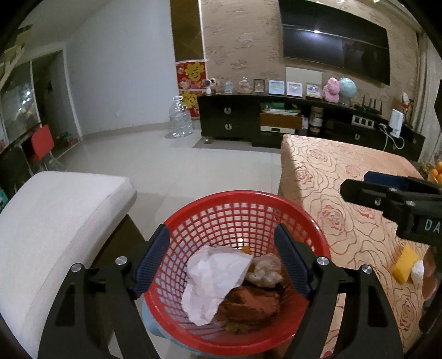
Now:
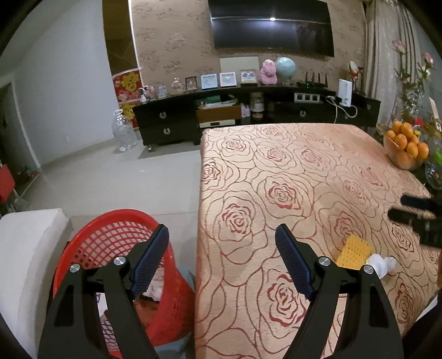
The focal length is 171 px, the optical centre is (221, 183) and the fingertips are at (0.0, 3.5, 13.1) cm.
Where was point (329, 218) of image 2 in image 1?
[391, 229]
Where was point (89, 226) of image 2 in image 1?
[201, 202]
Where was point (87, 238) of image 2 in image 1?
[196, 214]
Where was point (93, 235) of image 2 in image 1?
[203, 212]
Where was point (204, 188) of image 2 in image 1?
[302, 187]
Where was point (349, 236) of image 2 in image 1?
[404, 245]
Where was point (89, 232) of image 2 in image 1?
[199, 208]
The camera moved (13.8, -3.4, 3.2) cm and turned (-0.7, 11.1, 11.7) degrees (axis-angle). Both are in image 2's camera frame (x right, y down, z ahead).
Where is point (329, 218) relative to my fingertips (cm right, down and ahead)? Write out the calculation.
In image 1: (391, 229)
Lens distortion: significant, but it mostly cancels in the depth
With the camera's turn undone = (391, 229) rotated by (0.7, -11.1, -11.7) degrees = (339, 193)
Parallax in y = 193 - 218 = -25 px
Pixels from centre = 193 - 183 = 10 px
Depth = (focal length * move down - pixels from centre * move ahead) / parallax = (171 * (-3.4) - 10 * 3.2) / (-25) = (-581.4 - 32) / (-25) = -613.4 / (-25) = 24.5 cm
Right of the camera: about 18.5 cm
Down from the camera: about 5.9 cm
Offset = (right, down, depth) - fingertips = (18.5, 5.9, 24.5) - (0.0, 3.5, 13.1) = (18.5, 2.4, 11.4) cm
If I closed now, would that point be between the fingertips? no
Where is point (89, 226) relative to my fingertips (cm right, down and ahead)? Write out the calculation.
In image 1: (201, 202)
Lens distortion: too large to triangulate
Depth by eye: about 20.1 cm
Right of the camera: about -20.3 cm
Down from the camera: about 6.6 cm
Offset = (right, down, depth) - fingertips = (-20.3, 6.6, 20.1) - (0.0, 3.5, 13.1) = (-20.3, 3.1, 7.0) cm
If I closed now, would that point be between the fingertips? no
